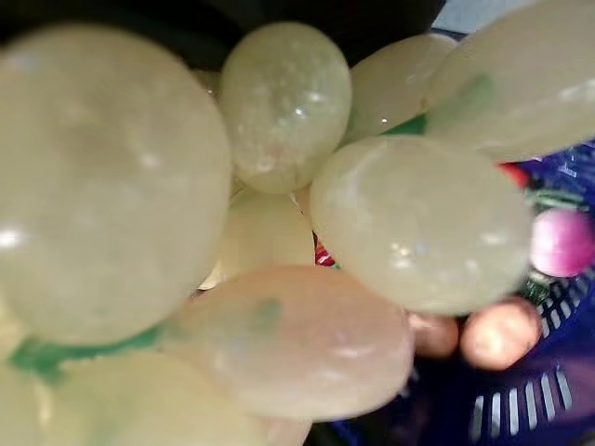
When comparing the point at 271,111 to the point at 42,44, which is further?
the point at 271,111

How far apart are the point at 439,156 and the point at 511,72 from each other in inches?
0.90

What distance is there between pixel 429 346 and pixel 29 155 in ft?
1.366

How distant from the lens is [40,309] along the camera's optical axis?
74 mm

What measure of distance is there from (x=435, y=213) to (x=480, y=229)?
1.0cm

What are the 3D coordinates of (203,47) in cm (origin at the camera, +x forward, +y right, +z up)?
(8.6, -2.2, 5.4)

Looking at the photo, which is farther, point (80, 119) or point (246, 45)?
point (246, 45)

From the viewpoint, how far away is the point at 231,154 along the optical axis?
0.090 meters

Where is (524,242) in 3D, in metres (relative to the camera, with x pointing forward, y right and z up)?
(0.074, 0.060, -0.002)

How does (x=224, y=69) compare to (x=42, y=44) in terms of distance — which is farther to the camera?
(x=224, y=69)

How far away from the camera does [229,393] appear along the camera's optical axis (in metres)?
0.086

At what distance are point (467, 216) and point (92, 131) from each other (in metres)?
0.088

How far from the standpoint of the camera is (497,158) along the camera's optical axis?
0.260ft

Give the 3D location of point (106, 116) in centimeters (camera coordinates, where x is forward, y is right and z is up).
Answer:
(6.5, -3.8, 2.6)

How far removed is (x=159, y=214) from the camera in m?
0.077

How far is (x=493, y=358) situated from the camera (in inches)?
13.32

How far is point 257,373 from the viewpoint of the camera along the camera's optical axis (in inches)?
3.45

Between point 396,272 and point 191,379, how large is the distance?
2.52 inches

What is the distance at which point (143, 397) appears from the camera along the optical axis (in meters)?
0.078

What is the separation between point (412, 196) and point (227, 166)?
5.2cm

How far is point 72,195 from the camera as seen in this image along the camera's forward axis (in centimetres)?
6.7
